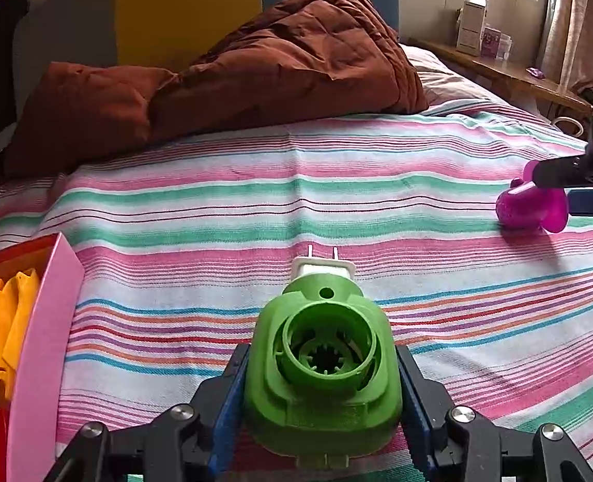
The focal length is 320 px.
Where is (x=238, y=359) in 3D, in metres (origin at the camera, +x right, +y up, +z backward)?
(-0.020, -0.040, -0.101)

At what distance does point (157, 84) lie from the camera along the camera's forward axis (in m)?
0.268

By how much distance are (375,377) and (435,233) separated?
0.418ft

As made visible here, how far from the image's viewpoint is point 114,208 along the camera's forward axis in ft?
0.652

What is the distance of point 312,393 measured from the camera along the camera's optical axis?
79mm

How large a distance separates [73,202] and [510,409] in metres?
0.297

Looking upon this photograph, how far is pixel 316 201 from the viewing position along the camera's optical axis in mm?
204

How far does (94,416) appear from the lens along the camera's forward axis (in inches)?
3.75

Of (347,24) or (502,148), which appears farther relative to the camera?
(347,24)

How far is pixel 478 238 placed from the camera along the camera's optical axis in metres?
0.182

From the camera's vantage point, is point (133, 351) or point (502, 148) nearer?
point (133, 351)

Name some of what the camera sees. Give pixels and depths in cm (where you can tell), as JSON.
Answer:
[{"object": "green plastic housing", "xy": [322, 373]}, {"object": "striped bedspread", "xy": [376, 228], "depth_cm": 18.6}, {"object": "pink-walled tray", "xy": [42, 373]}]

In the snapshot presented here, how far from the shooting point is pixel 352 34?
1.100 ft

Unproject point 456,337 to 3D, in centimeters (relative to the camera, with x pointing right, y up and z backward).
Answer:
(7.5, -4.5, -13.0)

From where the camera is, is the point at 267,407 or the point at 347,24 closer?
the point at 267,407

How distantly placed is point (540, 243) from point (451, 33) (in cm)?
124.2

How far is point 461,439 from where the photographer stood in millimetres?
60

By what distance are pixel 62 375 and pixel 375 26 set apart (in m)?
0.482
